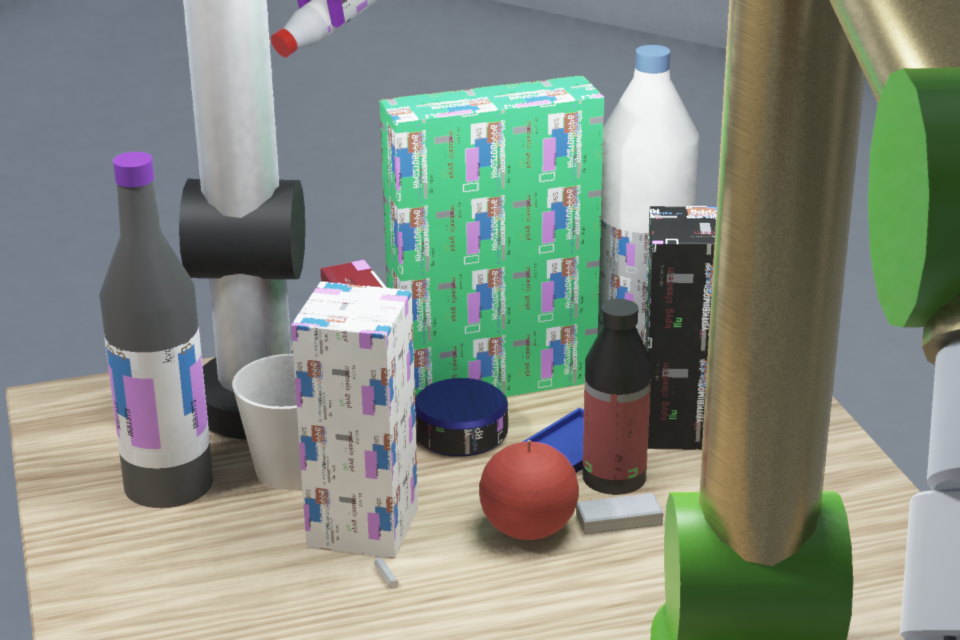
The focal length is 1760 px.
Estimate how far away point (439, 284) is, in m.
1.557
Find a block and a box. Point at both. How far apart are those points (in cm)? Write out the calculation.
Block: at (619, 513), depth ≈ 144.2 cm
Box: at (497, 229), depth ≈ 154.9 cm
Gap in the image plane ≈ 25.7 cm
Depth gap = 154.9 − 144.2 = 10.7 cm
Straight-line distance = √(gap in the image plane² + depth gap²) = √(25.7² + 10.7²) = 27.8 cm
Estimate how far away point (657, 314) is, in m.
1.489
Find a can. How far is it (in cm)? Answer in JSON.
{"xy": [461, 417], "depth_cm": 153.7}
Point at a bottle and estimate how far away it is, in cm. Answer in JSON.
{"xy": [313, 25], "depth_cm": 198.1}
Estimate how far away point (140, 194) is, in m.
1.370
